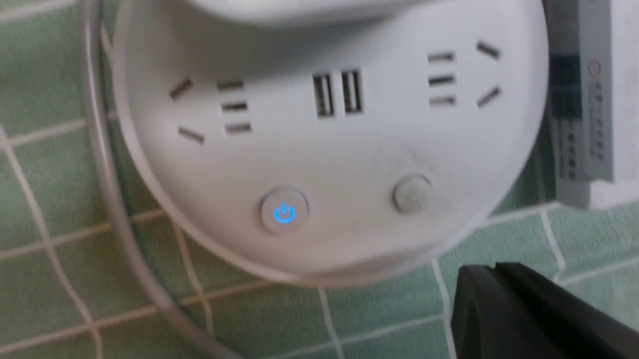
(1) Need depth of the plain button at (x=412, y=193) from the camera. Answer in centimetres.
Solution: 14.6
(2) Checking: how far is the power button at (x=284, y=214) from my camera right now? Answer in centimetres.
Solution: 14.3
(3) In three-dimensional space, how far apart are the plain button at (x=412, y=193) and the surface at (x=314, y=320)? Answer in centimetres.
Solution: 7.8
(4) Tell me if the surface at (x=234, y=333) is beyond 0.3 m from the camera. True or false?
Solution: false
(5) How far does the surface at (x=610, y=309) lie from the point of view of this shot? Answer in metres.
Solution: 0.200
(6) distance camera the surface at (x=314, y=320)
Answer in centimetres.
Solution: 19.1
